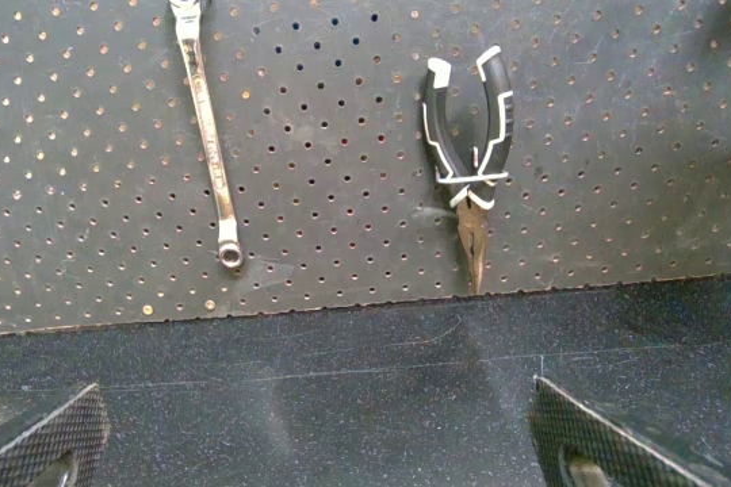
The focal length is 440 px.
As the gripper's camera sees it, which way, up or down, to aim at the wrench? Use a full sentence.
In the camera picture, the vertical way to aim at the wrench is up.

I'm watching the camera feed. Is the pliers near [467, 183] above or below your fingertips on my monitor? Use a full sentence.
In the camera image, the pliers near [467, 183] is above the fingertips.

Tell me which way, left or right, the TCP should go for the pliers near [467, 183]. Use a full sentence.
Relative to the gripper, the pliers near [467, 183] are on the right.

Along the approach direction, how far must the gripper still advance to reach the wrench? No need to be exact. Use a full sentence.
The axial distance from the jaws to the wrench is 9 inches.

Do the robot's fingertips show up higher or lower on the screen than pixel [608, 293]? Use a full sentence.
In the image, the robot's fingertips appear lower than pixel [608, 293].

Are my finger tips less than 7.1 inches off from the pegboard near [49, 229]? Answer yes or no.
No.

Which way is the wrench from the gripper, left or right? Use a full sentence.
Relative to the gripper, the wrench is on the left.

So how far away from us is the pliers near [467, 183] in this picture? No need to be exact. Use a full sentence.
The pliers near [467, 183] appear at a camera distance of 11 inches.

